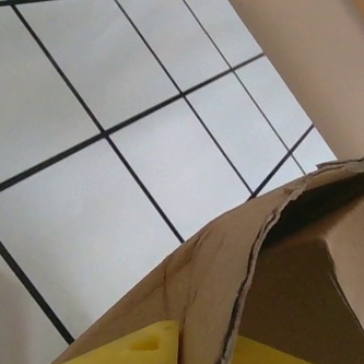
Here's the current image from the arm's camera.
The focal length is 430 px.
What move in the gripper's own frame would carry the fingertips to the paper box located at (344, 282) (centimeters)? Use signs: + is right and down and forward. +3, -2, -1
